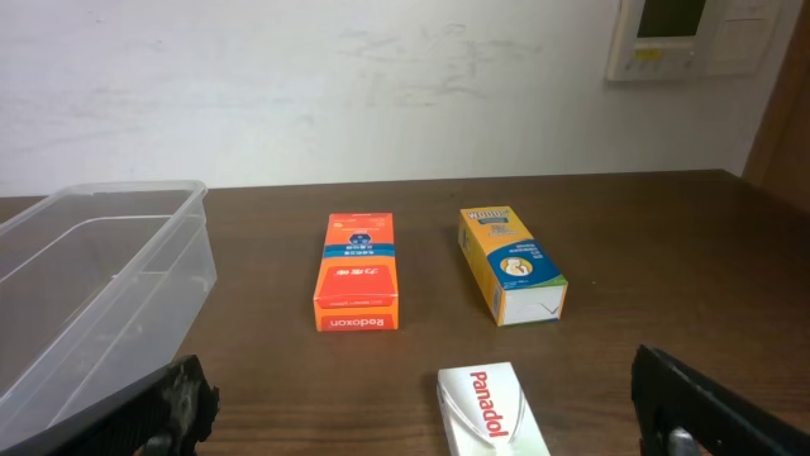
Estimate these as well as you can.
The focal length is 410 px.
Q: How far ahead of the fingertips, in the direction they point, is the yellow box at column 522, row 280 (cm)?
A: Approx. 21.9 cm.
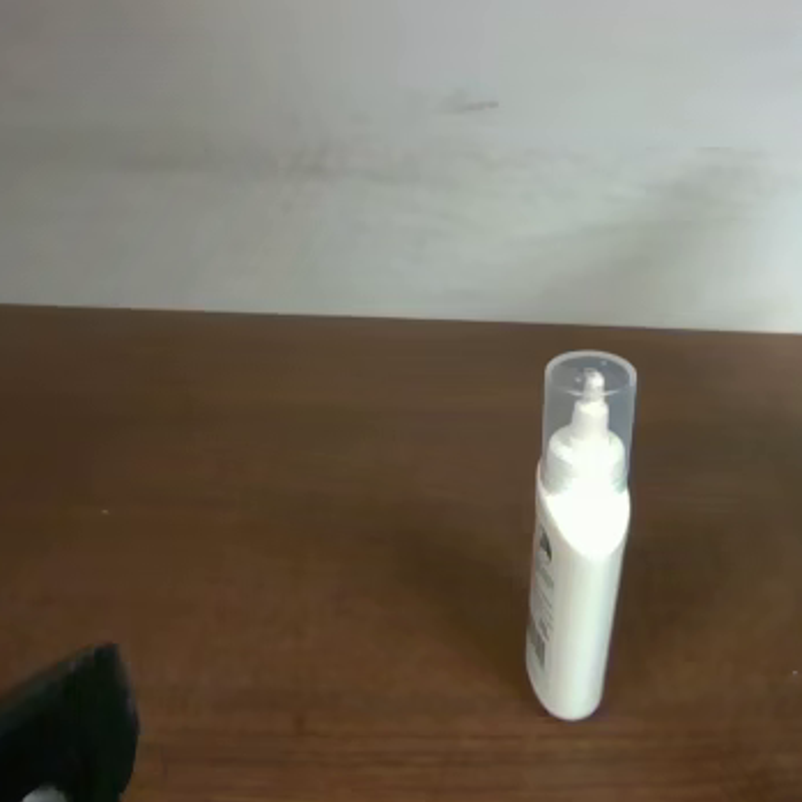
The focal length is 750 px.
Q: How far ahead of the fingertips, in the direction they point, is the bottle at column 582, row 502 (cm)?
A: Approx. 13.7 cm.
